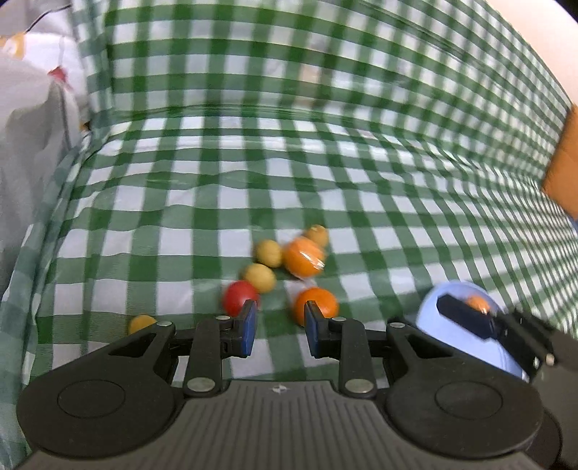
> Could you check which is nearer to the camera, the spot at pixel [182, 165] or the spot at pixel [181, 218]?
the spot at pixel [181, 218]
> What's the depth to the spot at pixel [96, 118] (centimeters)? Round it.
about 29 cm
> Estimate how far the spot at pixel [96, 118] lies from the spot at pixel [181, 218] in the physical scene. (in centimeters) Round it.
about 23 cm
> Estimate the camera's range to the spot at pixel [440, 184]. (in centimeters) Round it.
about 42 cm
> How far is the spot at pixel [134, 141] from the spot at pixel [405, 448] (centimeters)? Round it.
about 42 cm
